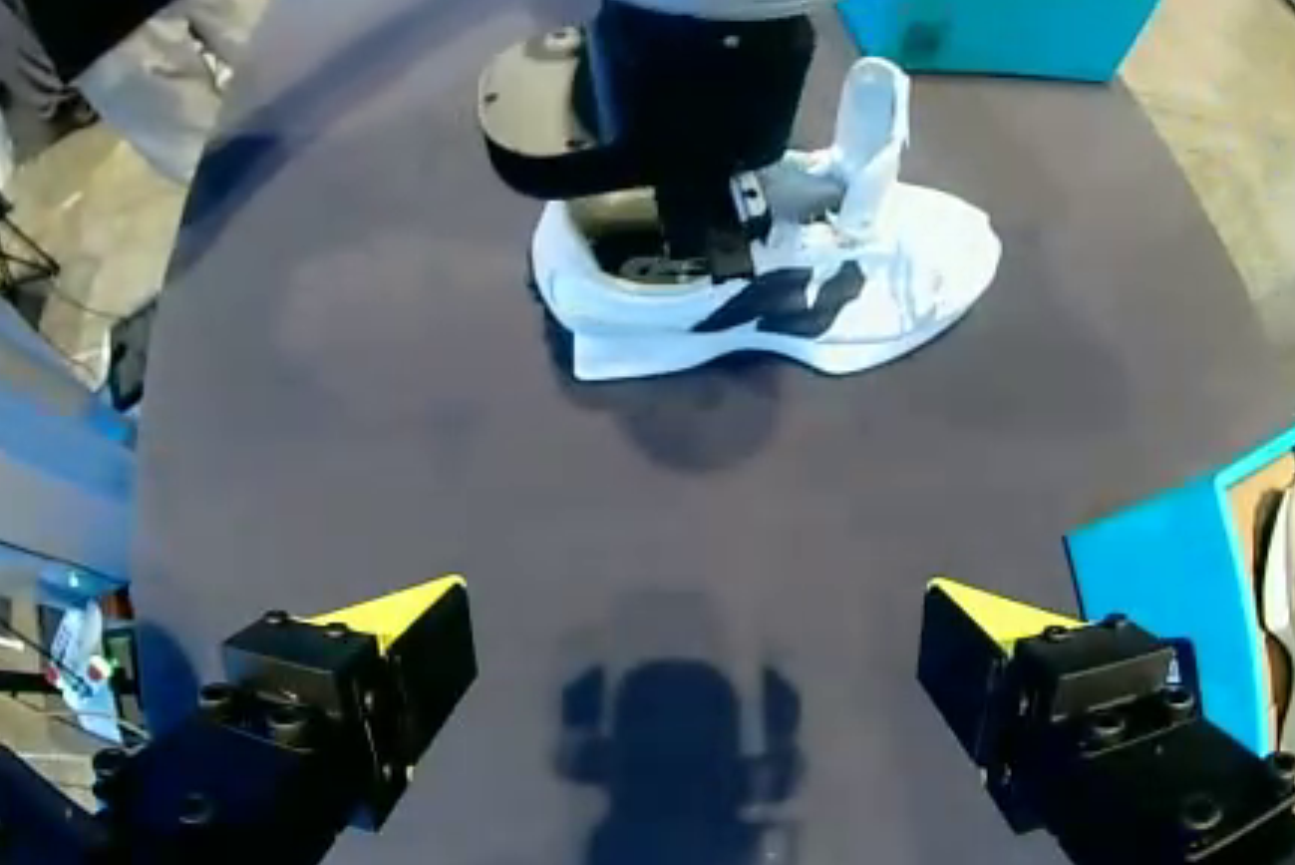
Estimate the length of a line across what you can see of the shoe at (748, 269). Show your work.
True size ~ 23.6 cm
Endpoints: (571, 353), (923, 188)
Size in the image = sqrt((923 - 571)**2 + (353 - 188)**2) = 389 px
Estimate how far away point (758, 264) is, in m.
0.307
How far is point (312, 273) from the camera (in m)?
0.399
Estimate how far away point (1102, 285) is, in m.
0.428
